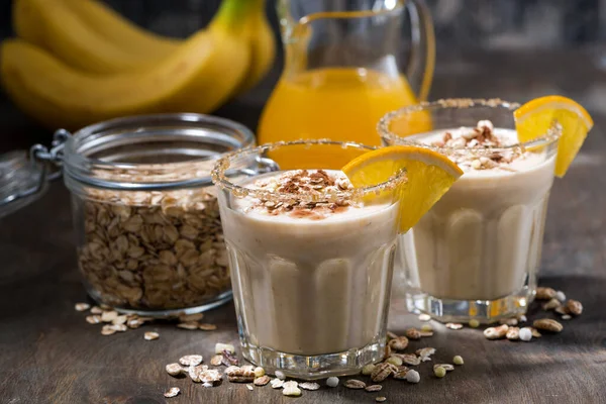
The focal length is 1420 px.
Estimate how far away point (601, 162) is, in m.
0.908
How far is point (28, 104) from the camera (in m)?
0.976
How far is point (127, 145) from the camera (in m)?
0.765
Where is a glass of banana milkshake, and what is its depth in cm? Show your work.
Pixel: (308, 258)
Endpoints: (288, 142), (328, 375)
Size in the image = √((328 - 288)² + (375 - 142)²) = 236 px
Real size ≈ 10.6 cm
Distance from the camera = focal length × real size / size in the image = 1420 × 10.6 / 236 = 63.8 cm
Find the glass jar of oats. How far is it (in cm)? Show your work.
Pixel: (149, 211)
Endpoints: (141, 116), (160, 316)
Size in the image = √((160 - 141)² + (316 - 116)²) = 201 px
Real size ≈ 10.0 cm
Distance from the camera = focal length × real size / size in the image = 1420 × 10.0 / 201 = 70.6 cm
